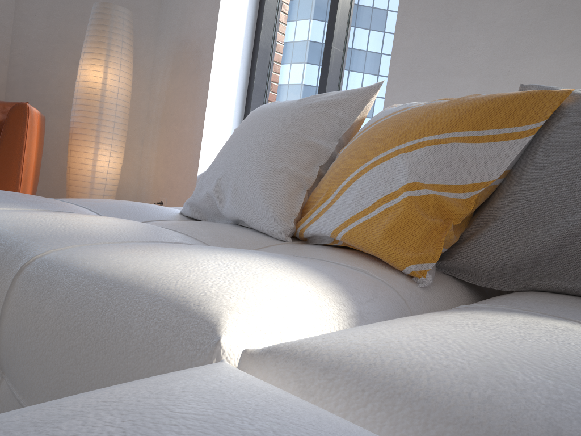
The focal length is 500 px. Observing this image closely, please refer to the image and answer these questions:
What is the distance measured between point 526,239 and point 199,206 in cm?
87

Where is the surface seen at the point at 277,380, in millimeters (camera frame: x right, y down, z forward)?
(-11, 128, 399)

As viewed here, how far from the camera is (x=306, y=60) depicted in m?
3.34

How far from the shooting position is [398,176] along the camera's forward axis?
37.8 inches

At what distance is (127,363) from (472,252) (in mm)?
660

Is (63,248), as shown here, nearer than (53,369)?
No

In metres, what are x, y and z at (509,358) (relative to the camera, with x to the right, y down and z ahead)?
(0.17, 0.11, 0.40)

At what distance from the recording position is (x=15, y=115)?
2.44 meters

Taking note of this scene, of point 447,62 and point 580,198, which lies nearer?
point 580,198

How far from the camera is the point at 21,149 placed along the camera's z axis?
2470mm

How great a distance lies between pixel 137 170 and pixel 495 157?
10.3 ft

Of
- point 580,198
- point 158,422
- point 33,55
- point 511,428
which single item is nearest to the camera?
point 158,422

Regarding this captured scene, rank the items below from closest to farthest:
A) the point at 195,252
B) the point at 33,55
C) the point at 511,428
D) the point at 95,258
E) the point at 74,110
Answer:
the point at 511,428 < the point at 95,258 < the point at 195,252 < the point at 74,110 < the point at 33,55

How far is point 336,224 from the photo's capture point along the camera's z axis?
40.1 inches

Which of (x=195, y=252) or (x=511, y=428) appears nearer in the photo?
(x=511, y=428)

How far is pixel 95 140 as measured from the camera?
3.13m

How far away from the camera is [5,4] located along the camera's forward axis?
349 cm

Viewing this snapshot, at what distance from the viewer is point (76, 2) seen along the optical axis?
140 inches

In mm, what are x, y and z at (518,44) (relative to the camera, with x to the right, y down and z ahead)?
(926, -704, 2044)

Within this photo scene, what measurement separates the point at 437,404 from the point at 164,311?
0.29 m

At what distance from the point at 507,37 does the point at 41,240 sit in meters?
1.98

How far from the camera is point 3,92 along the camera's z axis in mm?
3556

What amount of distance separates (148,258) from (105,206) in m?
0.82
